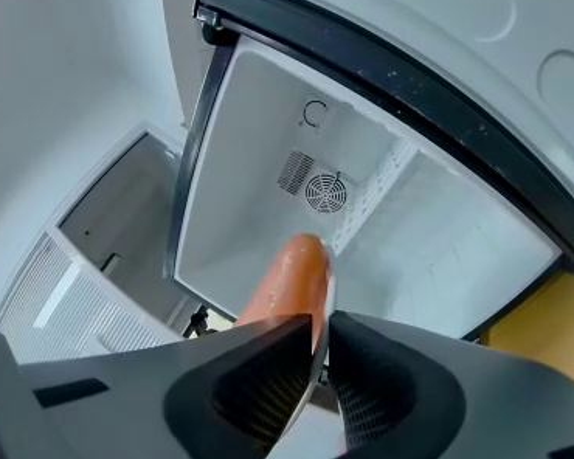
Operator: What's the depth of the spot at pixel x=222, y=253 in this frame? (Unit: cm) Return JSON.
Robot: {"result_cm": 46}
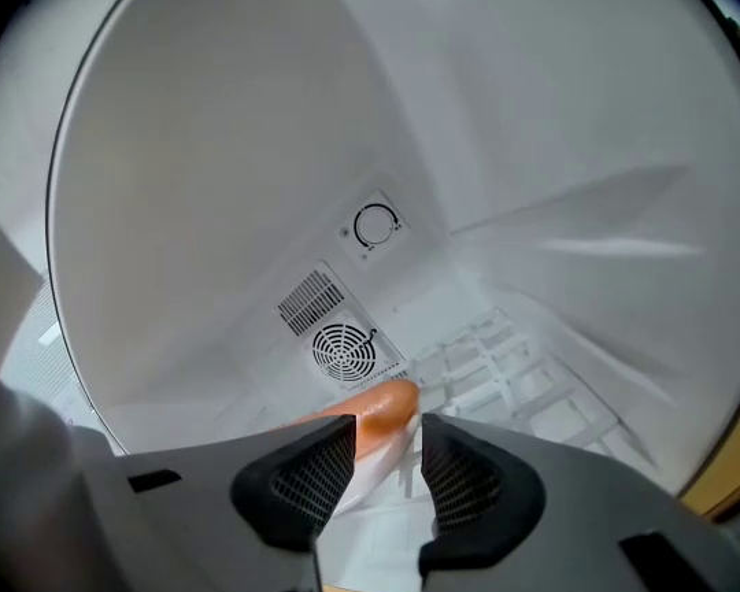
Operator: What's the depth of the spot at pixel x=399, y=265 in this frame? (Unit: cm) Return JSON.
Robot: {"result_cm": 21}
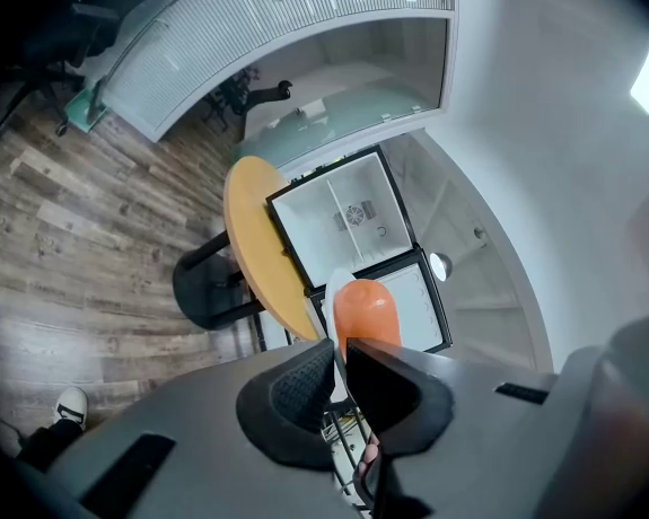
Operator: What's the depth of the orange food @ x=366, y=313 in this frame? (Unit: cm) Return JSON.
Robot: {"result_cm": 11}
